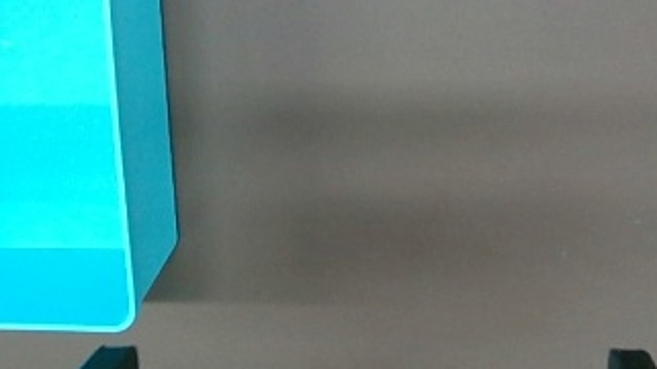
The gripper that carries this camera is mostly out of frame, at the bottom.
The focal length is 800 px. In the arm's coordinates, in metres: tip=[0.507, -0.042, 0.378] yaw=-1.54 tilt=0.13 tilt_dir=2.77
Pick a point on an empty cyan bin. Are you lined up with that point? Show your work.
Empty cyan bin: at (140, 80)
Spot straight below the gripper: (441, 40)
Error right in the picture ≈ -0.189 m
Error up in the picture ≈ -0.014 m
Picture right, in the arm's axes = (cos(yaw), sin(yaw)) = (cos(-1.54), sin(-1.54)) = (0.031, -1.000)
Picture up, in the arm's axes = (-sin(yaw), cos(yaw)) = (1.000, 0.031)
Move = error right × picture right + error up × picture up = -0.189 × (0.031, -1.000) + (-0.014) × (1.000, 0.031) = (-0.020, 0.189) m
New position = tip + move = (0.507, -0.042) + (-0.020, 0.189) = (0.487, 0.147) m
Length of the move = √((-0.020)² + 0.189²) = 0.190 m
Lined up (within 0.02 m)? 0.190 ≥ 0.02, so no
